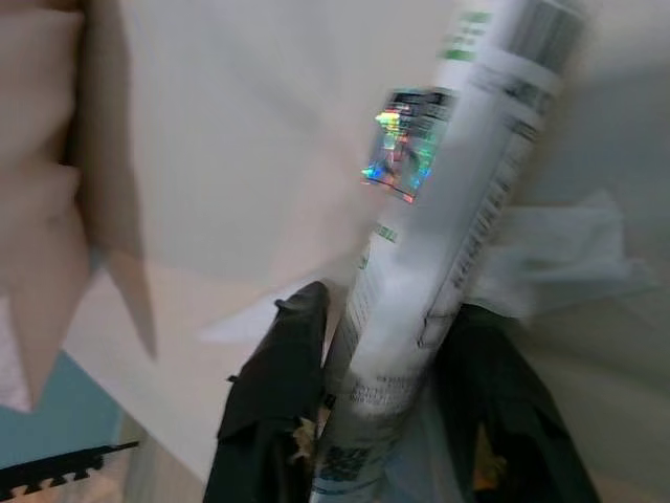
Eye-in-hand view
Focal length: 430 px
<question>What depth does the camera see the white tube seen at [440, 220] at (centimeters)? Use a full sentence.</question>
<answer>The distance between the lens and the white tube seen at [440, 220] is 7.9 centimeters.</answer>
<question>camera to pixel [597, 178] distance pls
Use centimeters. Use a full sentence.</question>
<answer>Pixel [597, 178] lies at roughly 7.2 centimeters from the camera.</answer>
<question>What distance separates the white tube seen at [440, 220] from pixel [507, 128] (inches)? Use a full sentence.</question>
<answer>In the real scene, the white tube seen at [440, 220] and pixel [507, 128] are separated by 0.8 inches, point to point.</answer>
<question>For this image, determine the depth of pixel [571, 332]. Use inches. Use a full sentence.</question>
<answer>Pixel [571, 332] lies at roughly 3.0 inches from the camera.</answer>
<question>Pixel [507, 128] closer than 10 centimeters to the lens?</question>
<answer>yes</answer>
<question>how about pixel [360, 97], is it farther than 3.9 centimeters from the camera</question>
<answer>yes</answer>
